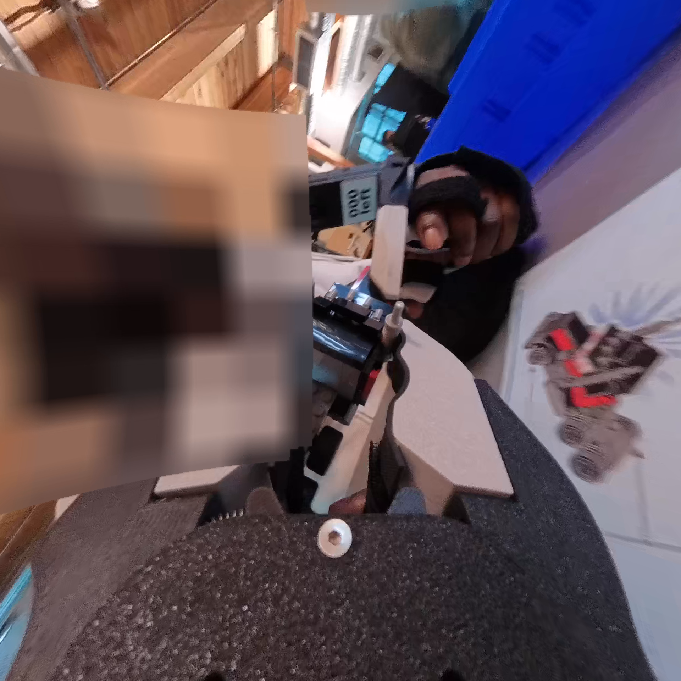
Input: Work out how far the spot at pixel (589, 297) is from the camera's viewpoint. Tell me briefly.
Output: Somewhere near 147mm.
Input: What's the camera's distance to the spot at pixel (15, 614)? Tell me briefly.
Output: 3770mm from the camera.
Input: how far away is the spot at pixel (372, 114) from the camera in this shot
Tell me briefly.
Output: Close to 4227mm.
Input: Would you say the spot at pixel (335, 50) lies more than 2000mm from where the camera is?
Output: Yes
Input: Roughly how much farther back than the spot at pixel (486, 410) is the spot at pixel (529, 61)? Tell me briefly.
Output: Around 121mm deeper.
Input: So how far away from us is the spot at pixel (648, 122) in this picture? Tell me briefly.
Output: That's 168mm.
